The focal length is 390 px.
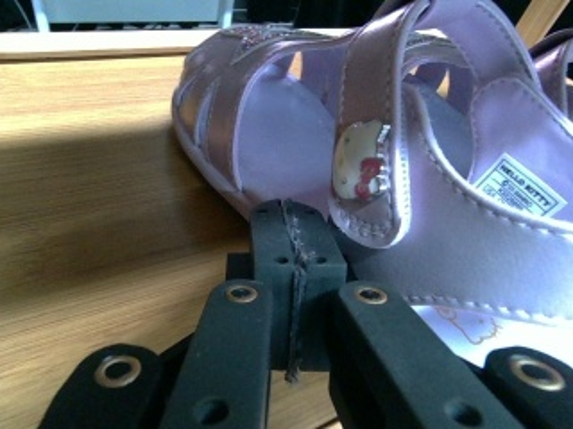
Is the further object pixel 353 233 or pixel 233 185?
pixel 233 185

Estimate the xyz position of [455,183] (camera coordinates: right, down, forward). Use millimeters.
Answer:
(34, -6, 82)

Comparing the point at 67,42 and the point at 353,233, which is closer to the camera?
the point at 353,233

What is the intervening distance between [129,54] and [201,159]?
0.307ft

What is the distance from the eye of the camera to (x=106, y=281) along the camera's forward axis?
4.10 inches

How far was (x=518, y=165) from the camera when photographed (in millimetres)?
121

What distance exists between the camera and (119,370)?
5.5cm

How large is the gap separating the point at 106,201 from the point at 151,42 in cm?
11.5

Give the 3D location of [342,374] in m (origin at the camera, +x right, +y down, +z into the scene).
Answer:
(0.010, 0.029, 0.071)

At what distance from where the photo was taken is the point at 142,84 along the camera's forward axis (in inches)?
6.87

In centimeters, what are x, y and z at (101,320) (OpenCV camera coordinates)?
(-4.8, 2.8, 9.6)

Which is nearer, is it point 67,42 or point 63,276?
point 63,276

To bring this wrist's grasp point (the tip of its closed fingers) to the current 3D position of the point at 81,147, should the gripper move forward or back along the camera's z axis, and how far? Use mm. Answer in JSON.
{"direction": "forward", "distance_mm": 23}

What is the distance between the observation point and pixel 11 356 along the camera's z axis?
0.277 feet

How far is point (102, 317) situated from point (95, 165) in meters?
0.061

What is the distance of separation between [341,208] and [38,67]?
0.158 meters

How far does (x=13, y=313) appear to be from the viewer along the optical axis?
9.1 centimetres

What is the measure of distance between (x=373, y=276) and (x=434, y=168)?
0.028 meters

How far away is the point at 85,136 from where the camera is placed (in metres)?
0.142

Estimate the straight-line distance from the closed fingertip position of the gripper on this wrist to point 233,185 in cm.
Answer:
3.0

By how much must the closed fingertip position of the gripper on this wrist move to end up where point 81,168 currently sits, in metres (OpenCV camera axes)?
(-0.071, -0.024, 0.016)

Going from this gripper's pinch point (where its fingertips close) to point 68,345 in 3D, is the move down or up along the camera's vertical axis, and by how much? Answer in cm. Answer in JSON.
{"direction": "down", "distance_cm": 2.5}

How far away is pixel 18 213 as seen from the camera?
111mm

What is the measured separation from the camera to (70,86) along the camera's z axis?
161 millimetres

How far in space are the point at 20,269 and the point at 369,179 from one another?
0.094 meters

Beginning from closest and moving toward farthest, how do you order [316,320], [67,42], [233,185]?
[316,320] → [233,185] → [67,42]

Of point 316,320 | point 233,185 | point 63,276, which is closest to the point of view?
point 316,320
